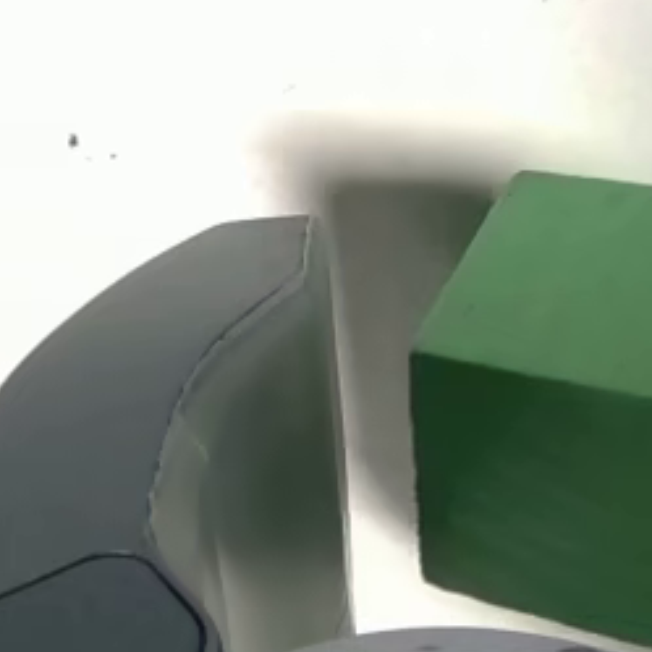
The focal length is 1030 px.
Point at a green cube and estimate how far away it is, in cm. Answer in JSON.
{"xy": [614, 357], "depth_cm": 10.6}
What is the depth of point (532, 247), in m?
0.122
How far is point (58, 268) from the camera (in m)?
0.191
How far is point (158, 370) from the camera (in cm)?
9.1
